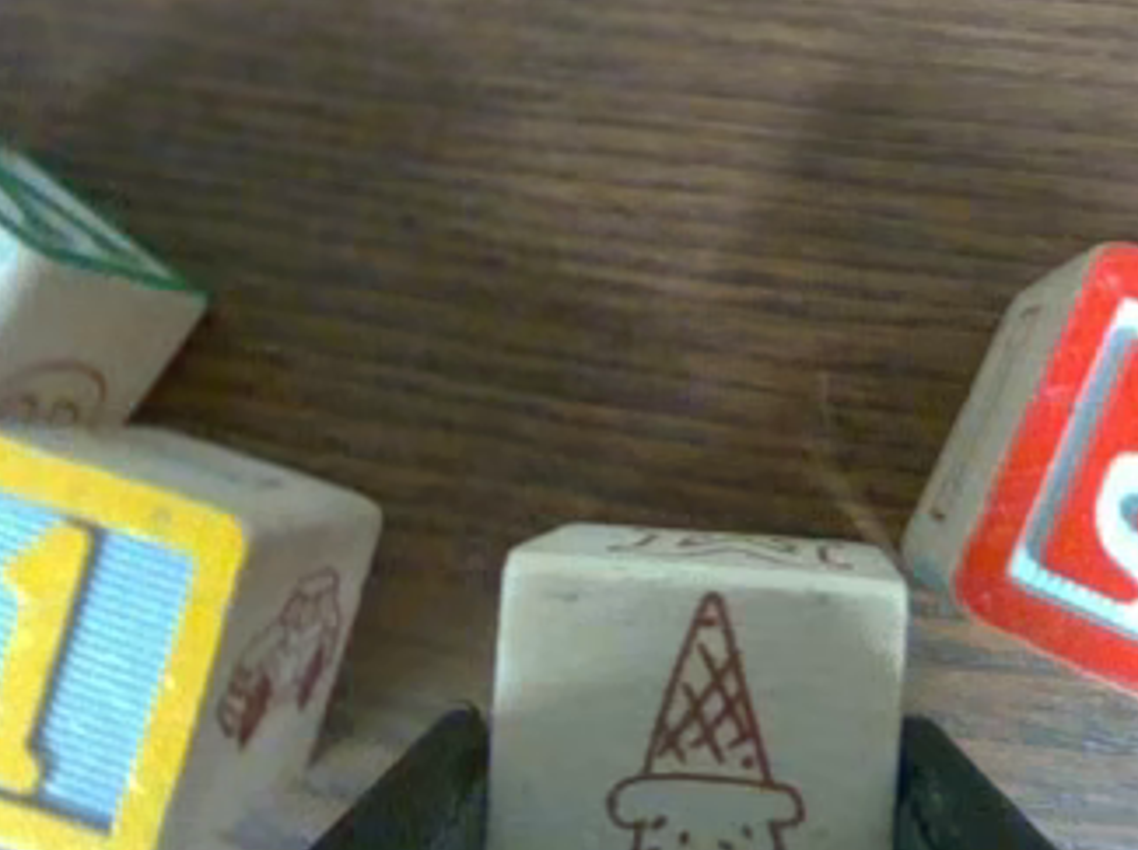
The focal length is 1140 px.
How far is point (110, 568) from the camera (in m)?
0.087
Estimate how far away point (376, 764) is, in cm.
11.6
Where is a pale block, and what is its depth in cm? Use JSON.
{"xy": [702, 645], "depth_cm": 8.5}
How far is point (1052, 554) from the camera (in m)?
0.081
